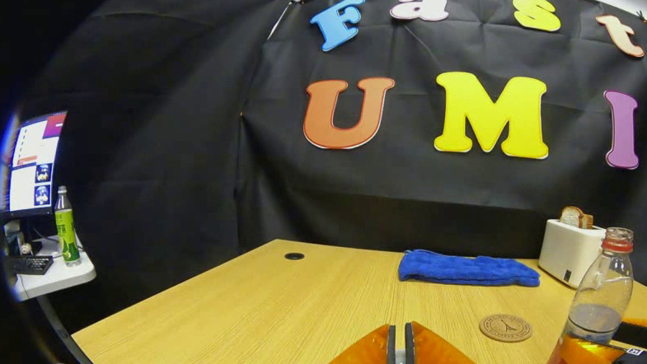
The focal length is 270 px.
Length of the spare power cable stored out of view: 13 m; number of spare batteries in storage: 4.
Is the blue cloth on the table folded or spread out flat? Folded.
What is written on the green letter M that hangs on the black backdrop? The letter M is yellow, not green, and no writing is visible on it.
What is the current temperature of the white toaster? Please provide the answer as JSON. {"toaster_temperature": null, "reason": "The temperature cannot be determined from a photo."}
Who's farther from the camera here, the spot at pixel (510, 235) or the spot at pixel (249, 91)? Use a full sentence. For the spot at pixel (510, 235) versus the spot at pixel (249, 91), the deeper object is the spot at pixel (249, 91).
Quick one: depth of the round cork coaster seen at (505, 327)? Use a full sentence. Along the camera's viewing axis, the round cork coaster seen at (505, 327) is 10.3 inches out.
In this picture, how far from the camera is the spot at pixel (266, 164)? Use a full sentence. The estimated depth of the spot at pixel (266, 164) from the camera is 36.7 inches.
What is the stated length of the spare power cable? The stated length of the spare power cable is 13 m.
